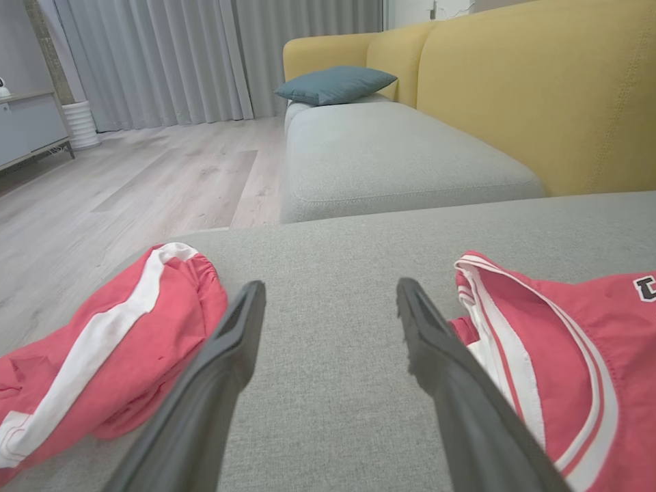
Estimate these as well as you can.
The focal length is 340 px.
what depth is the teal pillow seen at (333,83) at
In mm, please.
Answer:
Looks like 1642mm.
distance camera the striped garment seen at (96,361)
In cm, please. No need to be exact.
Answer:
It's about 22cm away.
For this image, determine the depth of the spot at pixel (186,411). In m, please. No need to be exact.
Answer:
The spot at pixel (186,411) sits about 0.06m away.
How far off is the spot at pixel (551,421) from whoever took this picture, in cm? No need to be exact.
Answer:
It's 19cm away.
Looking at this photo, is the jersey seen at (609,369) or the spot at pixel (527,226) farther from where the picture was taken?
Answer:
The spot at pixel (527,226), I'd say.
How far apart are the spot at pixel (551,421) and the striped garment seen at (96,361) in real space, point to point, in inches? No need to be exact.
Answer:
Best guess: 11in.
